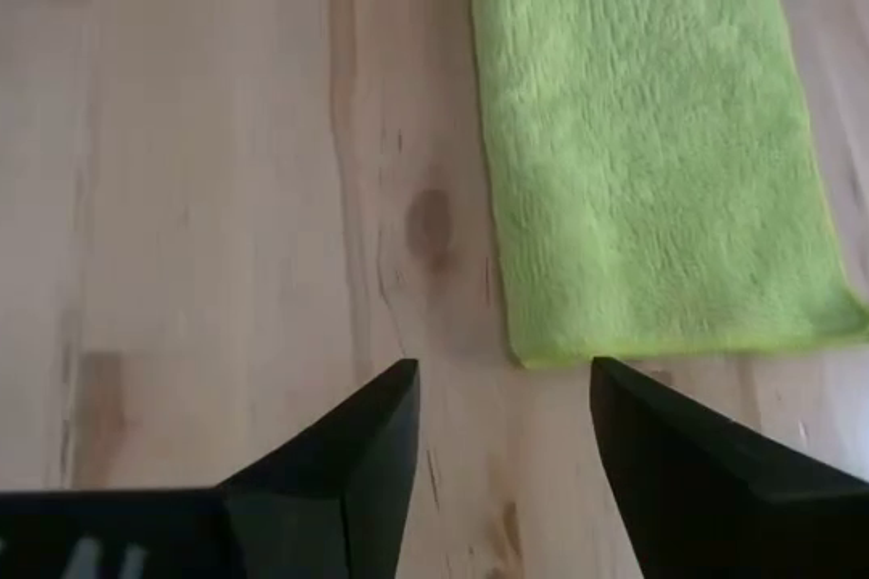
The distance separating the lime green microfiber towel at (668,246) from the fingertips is 13 centimeters.
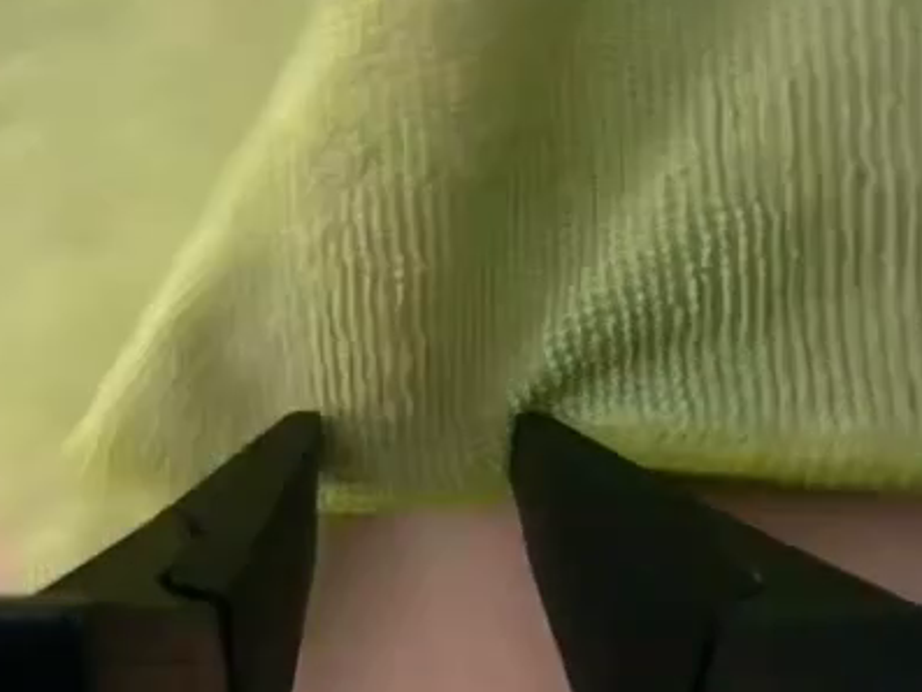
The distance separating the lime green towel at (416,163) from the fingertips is 4 centimeters.
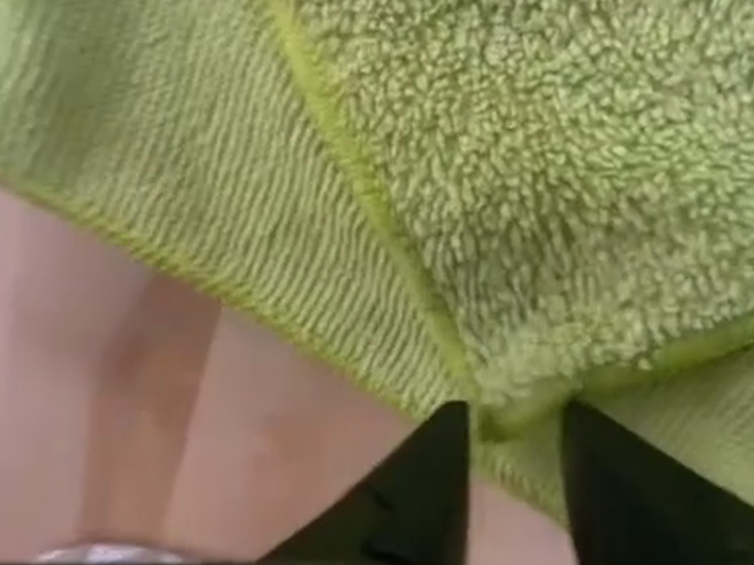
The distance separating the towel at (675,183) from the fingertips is 5 centimeters.
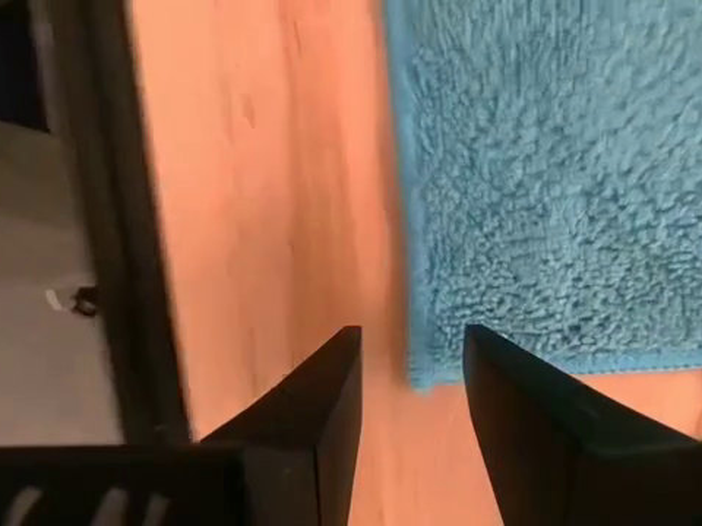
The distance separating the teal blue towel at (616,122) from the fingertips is 7 centimeters.
